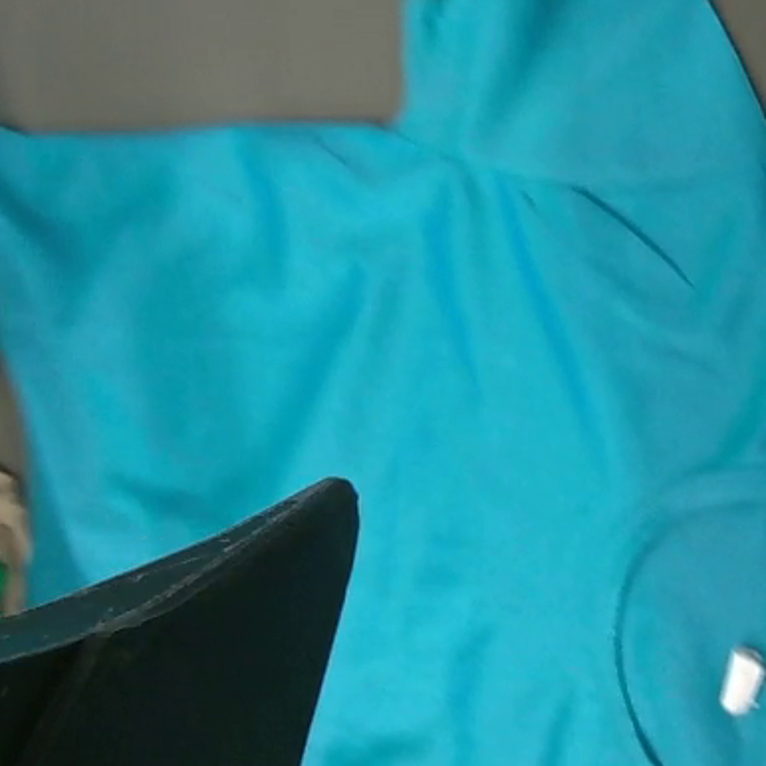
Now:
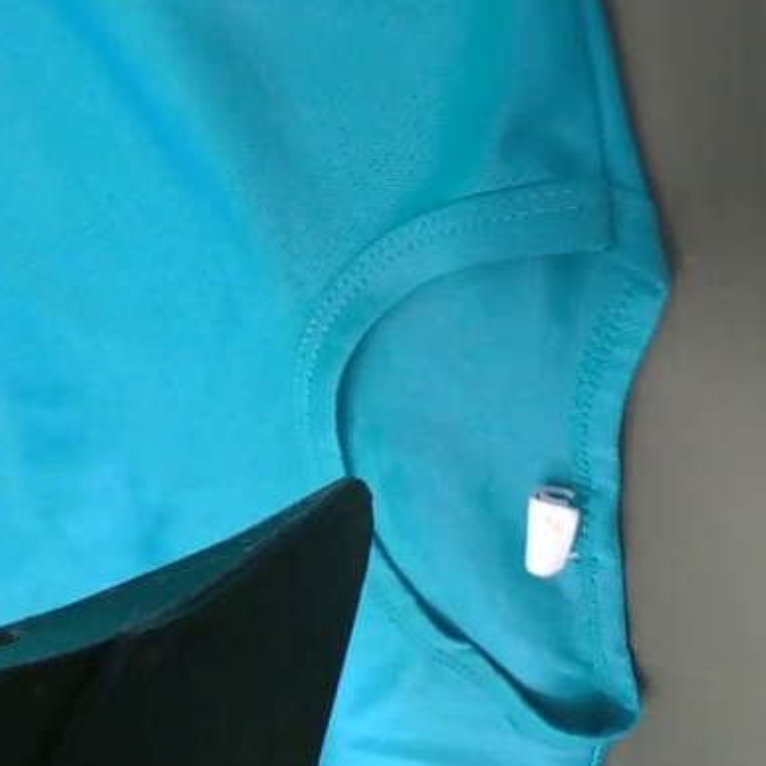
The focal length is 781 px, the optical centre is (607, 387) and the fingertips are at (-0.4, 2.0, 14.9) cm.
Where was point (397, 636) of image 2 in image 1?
[614, 757]
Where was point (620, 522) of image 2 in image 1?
out of view
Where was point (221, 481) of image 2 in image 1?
[534, 613]
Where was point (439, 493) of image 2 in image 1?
[674, 645]
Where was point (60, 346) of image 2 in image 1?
[475, 514]
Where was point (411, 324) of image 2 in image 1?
[686, 532]
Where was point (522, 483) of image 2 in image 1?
[728, 644]
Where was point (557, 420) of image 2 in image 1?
[759, 604]
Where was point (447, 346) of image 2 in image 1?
[703, 547]
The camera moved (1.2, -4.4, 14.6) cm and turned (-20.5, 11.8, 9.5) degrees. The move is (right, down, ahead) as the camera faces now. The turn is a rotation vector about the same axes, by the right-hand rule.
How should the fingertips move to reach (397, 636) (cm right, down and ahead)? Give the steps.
In image 1: (614, 757)
Lens distortion: small
With the camera's turn undone = (614, 757) rotated by (20.5, -11.8, -9.5) degrees = (492, 463)
Parallax in y = 463 - 636 = -173 px
Pixels from centre = 463 - 387 = 76 px
Depth = (focal length * move down - pixels from centre * move ahead) / parallax = (781 * (-4.4) - 76 * 14.6) / (-173) = (-3436.4 - 1109.6) / (-173) = -4546 / (-173) = 26.3 cm
Right of the camera = (x - centre x) * depth / focal length = (397 - 607) * 26.3 / 781 = -7.1 cm
Down from the camera = (y - centre y) * depth / focal length = (636 - 387) * 26.3 / 781 = 8.4 cm
Offset = (right, down, depth) - fingertips = (-7.1, 8.4, 26.3) - (-0.4, 2.0, 14.9) = (-6.7, 6.4, 11.4) cm
Between the fingers? no
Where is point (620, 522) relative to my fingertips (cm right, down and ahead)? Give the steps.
In image 1: out of view, so can't triangulate
Estimated depth ~ 21.8 cm
Right of the camera = (x - centre x) * depth / focal length = (620 - 607) * 21.8 / 781 = 0.4 cm
Down from the camera = (y - centre y) * depth / focal length = (522 - 387) * 21.8 / 781 = 3.8 cm
Offset = (right, down, depth) - fingertips = (0.4, 3.8, 21.8) - (-0.4, 2.0, 14.9) = (0.8, 1.8, 6.9) cm
Between the fingers? no
